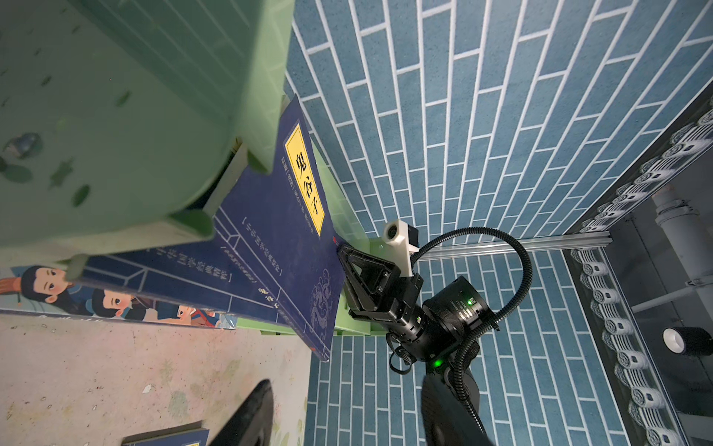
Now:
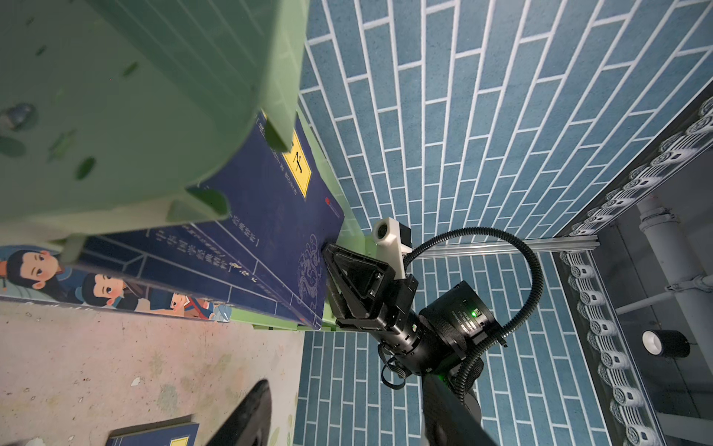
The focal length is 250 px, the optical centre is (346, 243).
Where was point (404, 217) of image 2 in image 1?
[409, 219]
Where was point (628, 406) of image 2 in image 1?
[648, 408]
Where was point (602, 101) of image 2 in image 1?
[607, 95]
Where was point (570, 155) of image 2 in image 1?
[577, 151]
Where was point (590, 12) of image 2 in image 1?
[590, 7]
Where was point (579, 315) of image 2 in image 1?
[593, 314]
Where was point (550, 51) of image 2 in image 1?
[551, 47]
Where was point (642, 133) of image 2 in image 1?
[651, 126]
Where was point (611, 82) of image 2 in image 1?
[616, 76]
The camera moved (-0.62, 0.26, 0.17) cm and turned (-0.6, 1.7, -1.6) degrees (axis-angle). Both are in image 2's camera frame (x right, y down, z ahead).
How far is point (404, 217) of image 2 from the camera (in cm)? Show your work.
Match in image 1: (409, 219)
Lens distortion: small
With the camera's turn undone = (409, 219) rotated by (0.6, -1.7, 1.6) degrees = (402, 218)
Shift in x = 402 - 404 = -2 px, too small to triangulate
Depth by eye ≈ 75.9 cm
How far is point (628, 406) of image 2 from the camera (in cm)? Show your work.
Match in image 1: (648, 408)
Lens distortion: small, but non-square pixels can throw off triangulation
Depth by eye ≈ 62.7 cm
